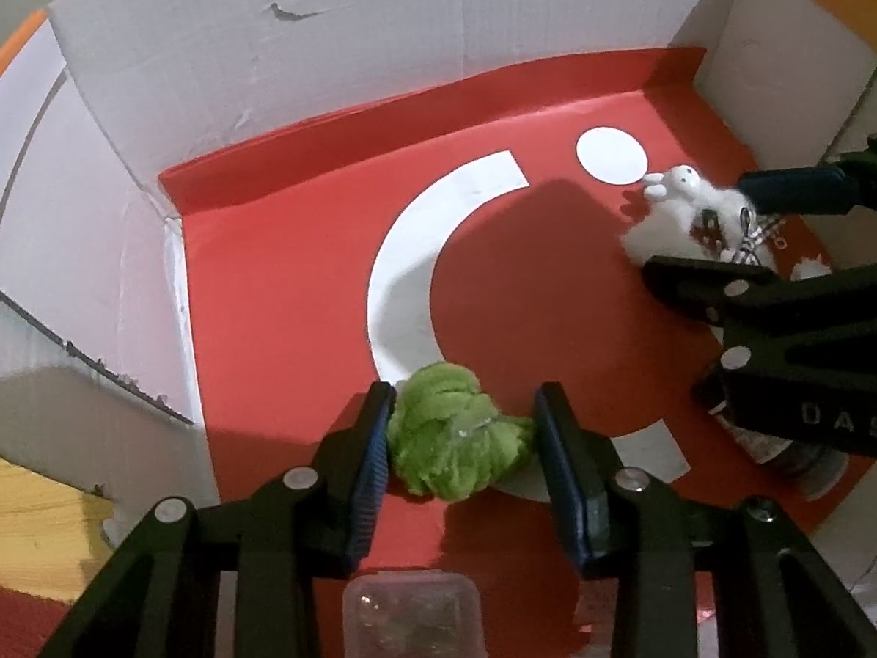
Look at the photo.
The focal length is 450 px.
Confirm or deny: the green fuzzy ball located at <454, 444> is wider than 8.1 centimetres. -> Nope
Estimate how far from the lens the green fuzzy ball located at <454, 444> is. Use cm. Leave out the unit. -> 10.2
